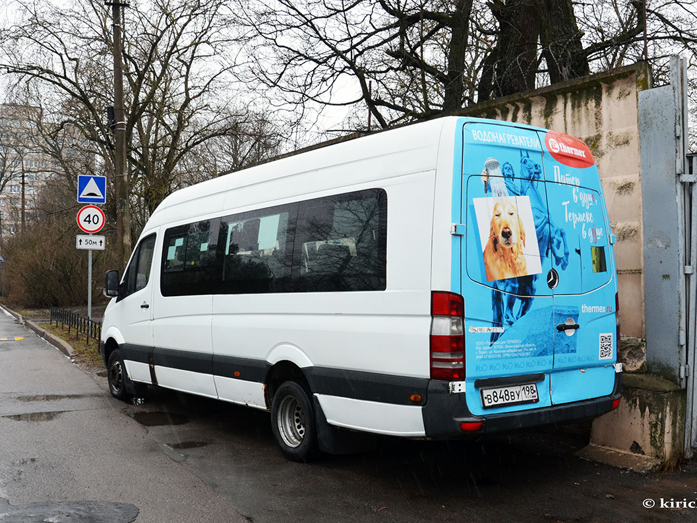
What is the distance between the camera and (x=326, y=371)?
17.1 ft

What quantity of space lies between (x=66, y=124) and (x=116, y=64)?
8464 millimetres

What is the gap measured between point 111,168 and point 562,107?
1675 centimetres

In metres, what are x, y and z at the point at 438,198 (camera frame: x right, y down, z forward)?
(0.59, -0.42, 4.52)

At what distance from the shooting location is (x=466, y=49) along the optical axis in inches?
532

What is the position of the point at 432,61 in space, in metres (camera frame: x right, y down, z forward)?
(1.95, -4.64, 15.94)

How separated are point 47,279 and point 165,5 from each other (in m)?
12.7

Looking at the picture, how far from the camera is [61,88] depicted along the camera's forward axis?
20561 mm

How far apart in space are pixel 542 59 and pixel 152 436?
28.0 feet

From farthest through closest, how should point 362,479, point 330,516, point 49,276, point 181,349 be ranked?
point 49,276
point 181,349
point 362,479
point 330,516

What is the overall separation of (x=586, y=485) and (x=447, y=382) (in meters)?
1.71

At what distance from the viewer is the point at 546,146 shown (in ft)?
16.6

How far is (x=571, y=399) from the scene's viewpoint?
494 centimetres

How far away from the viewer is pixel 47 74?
20.1 m

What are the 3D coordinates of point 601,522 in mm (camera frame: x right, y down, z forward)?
(1612, 1667, 4392)

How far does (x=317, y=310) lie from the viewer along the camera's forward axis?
5.34 meters

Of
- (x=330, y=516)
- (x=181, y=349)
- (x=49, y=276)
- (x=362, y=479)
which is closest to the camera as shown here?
(x=330, y=516)

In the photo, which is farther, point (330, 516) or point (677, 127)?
point (677, 127)

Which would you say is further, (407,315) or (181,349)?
(181,349)

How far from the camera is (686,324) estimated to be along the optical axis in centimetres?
571

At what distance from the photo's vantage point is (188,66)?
815 inches

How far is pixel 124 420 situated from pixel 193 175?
1380 cm

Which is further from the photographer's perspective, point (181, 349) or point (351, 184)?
point (181, 349)
